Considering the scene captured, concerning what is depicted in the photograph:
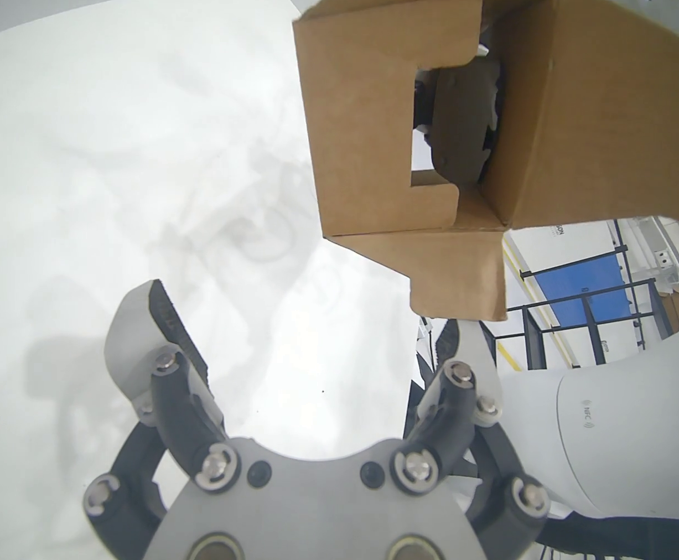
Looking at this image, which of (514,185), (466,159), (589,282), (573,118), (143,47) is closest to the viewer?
(573,118)

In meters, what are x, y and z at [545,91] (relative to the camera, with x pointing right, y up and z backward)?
(0.060, 0.055, -0.078)

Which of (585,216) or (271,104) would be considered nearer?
(585,216)

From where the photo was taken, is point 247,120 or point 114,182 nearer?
point 114,182

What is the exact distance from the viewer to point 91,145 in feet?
0.618

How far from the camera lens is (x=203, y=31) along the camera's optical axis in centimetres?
30.3

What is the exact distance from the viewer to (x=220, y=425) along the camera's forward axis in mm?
72

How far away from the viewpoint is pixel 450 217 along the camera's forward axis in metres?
0.109

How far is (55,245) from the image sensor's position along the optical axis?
0.518ft

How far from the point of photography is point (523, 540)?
55 millimetres

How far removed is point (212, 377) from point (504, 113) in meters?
0.251

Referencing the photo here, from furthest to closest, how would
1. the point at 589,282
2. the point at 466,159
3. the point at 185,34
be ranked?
1. the point at 589,282
2. the point at 185,34
3. the point at 466,159

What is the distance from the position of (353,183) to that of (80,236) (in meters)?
0.202

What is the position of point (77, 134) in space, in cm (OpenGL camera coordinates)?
(-20.6, 11.6, -18.3)

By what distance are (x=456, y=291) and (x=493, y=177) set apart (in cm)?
5.4

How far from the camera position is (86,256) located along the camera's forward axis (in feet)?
0.559

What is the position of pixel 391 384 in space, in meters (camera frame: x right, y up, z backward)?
(0.077, -0.155, -0.393)

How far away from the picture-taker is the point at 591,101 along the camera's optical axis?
73 millimetres

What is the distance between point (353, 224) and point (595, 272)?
412.4 centimetres

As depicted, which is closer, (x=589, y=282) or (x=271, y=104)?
(x=271, y=104)

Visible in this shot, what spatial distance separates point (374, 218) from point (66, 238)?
0.697 feet

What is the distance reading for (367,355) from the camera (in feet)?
1.216

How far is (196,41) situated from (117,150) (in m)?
0.198
